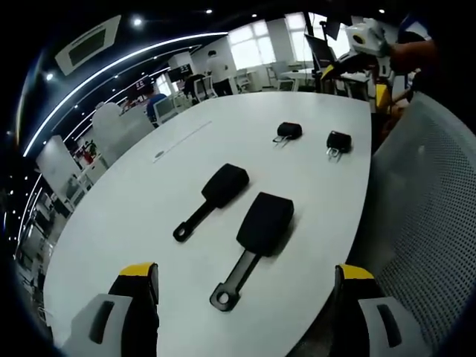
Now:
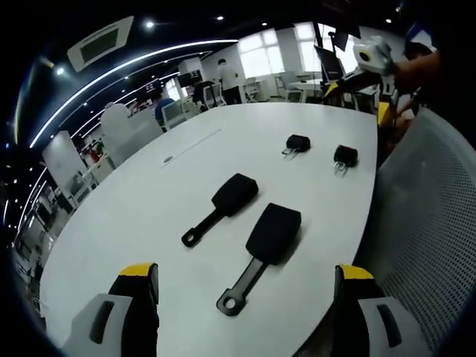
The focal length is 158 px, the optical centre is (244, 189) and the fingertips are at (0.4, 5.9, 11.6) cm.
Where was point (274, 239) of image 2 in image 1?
[265, 230]
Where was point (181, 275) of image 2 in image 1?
[174, 271]
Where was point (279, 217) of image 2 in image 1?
[270, 206]
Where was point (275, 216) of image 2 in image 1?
[266, 206]
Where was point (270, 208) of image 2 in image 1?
[260, 197]
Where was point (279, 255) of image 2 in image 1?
[272, 246]
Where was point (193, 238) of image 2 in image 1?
[184, 232]
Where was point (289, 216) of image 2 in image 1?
[281, 205]
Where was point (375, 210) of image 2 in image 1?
[371, 196]
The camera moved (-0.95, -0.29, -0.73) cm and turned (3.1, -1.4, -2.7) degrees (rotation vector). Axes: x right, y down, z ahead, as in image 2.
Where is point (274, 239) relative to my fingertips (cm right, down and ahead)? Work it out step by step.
Same point in image 1: (265, 230)
Lens distortion: small
Without the rotation = (265, 230) rotated by (-3.1, 1.4, 2.7) degrees = (267, 240)
Shift in x = 267 - 274 = -7 px, too small to triangulate
Depth by eye ≈ 17.6 cm
Right of the camera ≈ 3.5 cm
Down from the camera ≈ 5.8 cm
From the fingertips = (right, down, depth) - fingertips = (3.5, 5.8, 17.6) - (0.4, 5.9, 11.6) = (3.1, -0.1, 6.0) cm
If I closed now, would that point be between the fingertips? no
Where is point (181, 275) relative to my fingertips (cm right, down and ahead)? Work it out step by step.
Same point in image 1: (174, 271)
Lens distortion: too large to triangulate
Depth by eye ≈ 19.3 cm
Right of the camera ≈ -9.3 cm
Down from the camera ≈ 12.5 cm
From the fingertips = (right, down, depth) - fingertips = (-9.3, 12.5, 19.3) - (0.4, 5.9, 11.6) = (-9.7, 6.6, 7.7) cm
If I closed now, would that point be between the fingertips? no
